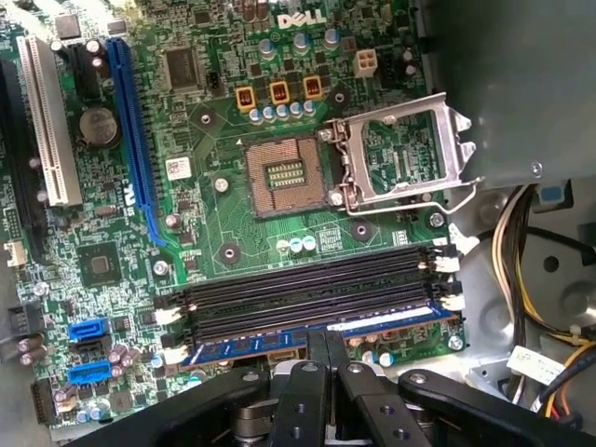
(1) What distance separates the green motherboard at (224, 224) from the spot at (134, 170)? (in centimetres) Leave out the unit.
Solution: 5.5
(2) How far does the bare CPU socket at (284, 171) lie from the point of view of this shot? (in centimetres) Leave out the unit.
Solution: 20.5
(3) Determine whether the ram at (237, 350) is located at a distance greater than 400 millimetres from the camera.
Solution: Nope
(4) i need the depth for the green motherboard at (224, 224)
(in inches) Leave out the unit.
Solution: 8.1
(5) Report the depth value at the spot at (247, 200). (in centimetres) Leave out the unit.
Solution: 20.6
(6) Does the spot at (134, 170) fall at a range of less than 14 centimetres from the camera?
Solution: Nope
